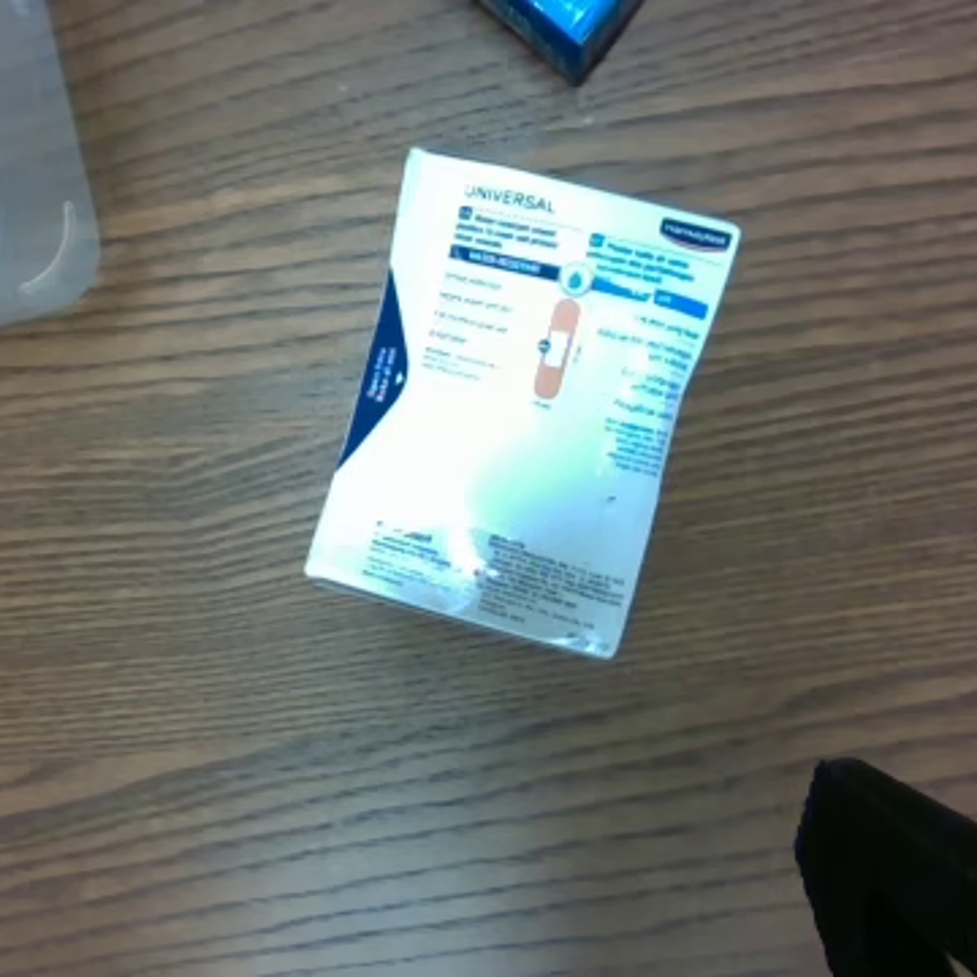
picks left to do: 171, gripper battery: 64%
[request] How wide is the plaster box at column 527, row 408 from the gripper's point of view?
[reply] Around 7 cm across.
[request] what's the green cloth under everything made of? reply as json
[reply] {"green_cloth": false, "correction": "there's no green cloth, the surface is brown with a wood grain"}
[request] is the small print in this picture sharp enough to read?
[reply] No, the small print is too blurry to read properly.
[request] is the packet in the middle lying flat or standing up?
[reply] It's lying down on the wooden surface.
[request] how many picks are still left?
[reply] 171 picks
